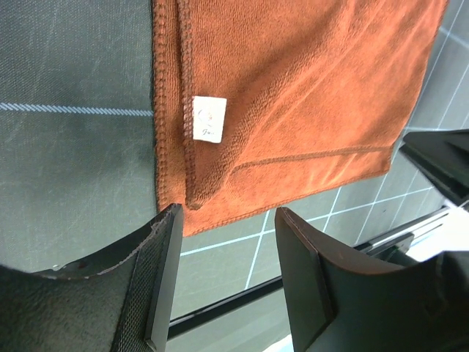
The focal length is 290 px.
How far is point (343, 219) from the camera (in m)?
0.36
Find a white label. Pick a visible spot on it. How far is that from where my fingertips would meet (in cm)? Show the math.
Where the fingertips would meet: pixel (228, 212), depth ~ 14.9 cm
White label: pixel (209, 109), depth ~ 16.0 cm
Forward = object depth - fingertip depth = 16.0 - 14.9 = 1.1 cm
Right of the fingertips ~ -1.1 cm
Down from the fingertips ~ -5.6 cm
Total distance = sqrt(forward**2 + right**2 + down**2) = sqrt(1.1**2 + (-1.1)**2 + (-5.6)**2) = 5.8 cm
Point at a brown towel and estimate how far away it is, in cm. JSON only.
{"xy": [319, 77], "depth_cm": 19.7}
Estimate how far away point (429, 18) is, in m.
0.26
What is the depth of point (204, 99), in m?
0.16
